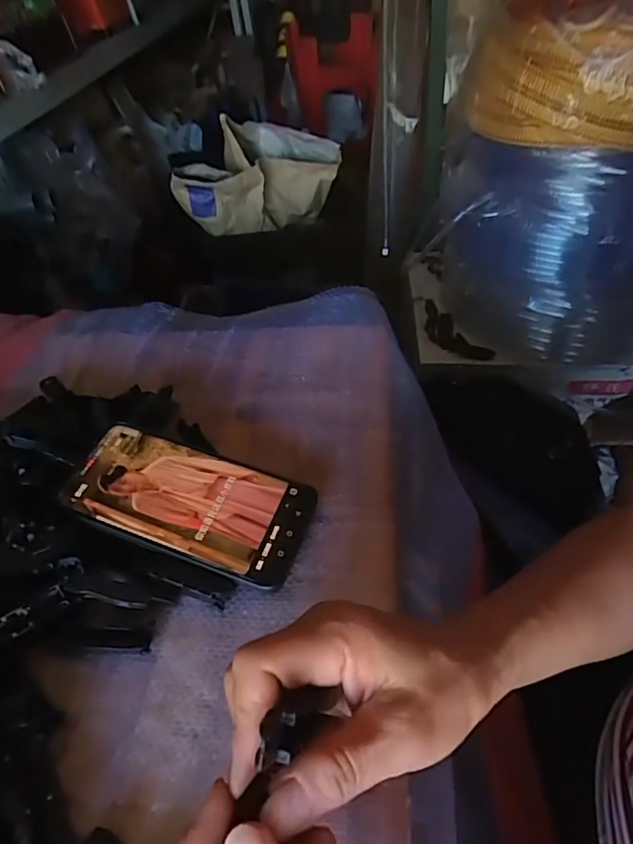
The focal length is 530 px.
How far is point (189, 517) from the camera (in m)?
0.352
